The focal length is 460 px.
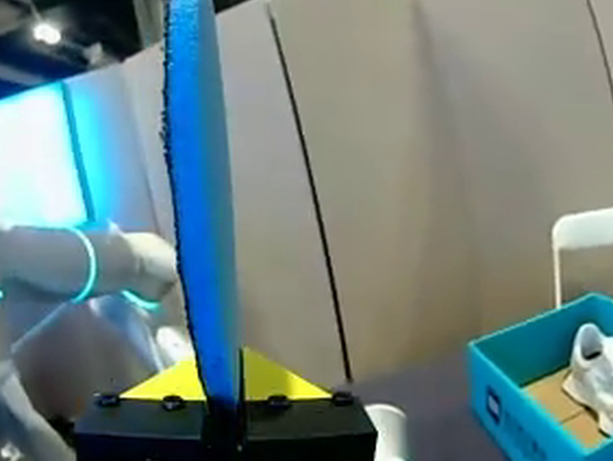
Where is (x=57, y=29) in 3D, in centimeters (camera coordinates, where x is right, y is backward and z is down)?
(-269.5, -413.9, -220.4)

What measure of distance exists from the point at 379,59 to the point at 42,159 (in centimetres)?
150.7

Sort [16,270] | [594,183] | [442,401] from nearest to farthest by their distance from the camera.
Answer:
1. [16,270]
2. [442,401]
3. [594,183]

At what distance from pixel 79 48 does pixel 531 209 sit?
4.883m

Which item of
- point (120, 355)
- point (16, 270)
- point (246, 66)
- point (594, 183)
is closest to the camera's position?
point (16, 270)

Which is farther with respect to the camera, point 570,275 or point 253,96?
point 570,275

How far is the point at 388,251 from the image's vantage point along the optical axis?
181.2 cm

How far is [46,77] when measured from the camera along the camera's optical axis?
14.022 feet

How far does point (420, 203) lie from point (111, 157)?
1375mm

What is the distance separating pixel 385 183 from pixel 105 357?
1.546 metres

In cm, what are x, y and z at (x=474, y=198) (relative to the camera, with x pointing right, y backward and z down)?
(75.4, -194.3, -12.4)

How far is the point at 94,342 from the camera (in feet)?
6.639

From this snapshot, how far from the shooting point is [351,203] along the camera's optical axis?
172.9 centimetres

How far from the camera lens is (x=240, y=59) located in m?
1.644

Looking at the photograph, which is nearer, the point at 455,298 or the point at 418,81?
the point at 418,81

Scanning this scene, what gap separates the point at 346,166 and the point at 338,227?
23.0cm

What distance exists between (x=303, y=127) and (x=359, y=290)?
0.660m

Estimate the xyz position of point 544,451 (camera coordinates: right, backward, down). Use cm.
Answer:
(32.5, -49.8, 29.4)

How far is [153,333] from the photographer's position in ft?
2.207

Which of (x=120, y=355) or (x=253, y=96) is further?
(x=120, y=355)

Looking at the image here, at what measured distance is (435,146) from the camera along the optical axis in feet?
6.143

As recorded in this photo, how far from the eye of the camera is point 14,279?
15.49 inches

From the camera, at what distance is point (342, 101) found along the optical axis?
5.529 feet
